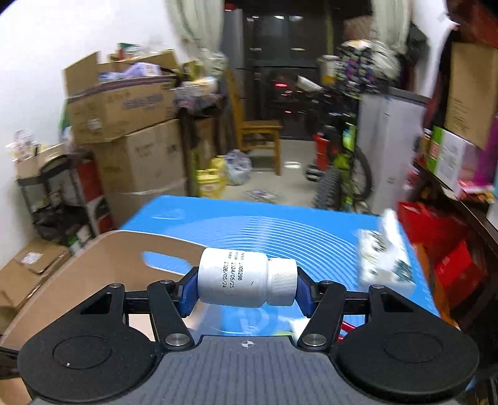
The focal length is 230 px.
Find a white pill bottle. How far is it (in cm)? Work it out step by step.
Location: (232, 277)
Edge pixels: (198, 274), (296, 283)
Span in the image = √((296 - 198)² + (283 - 274)²) = 98 px
Real span ≈ 5.0 cm
Depth = focal length × real span / span in the image = 230 × 5.0 / 98 = 11.7 cm
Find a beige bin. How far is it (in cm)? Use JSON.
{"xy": [113, 258], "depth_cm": 31.0}
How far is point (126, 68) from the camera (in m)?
0.87
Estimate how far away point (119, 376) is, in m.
0.04
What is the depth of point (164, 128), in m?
1.02
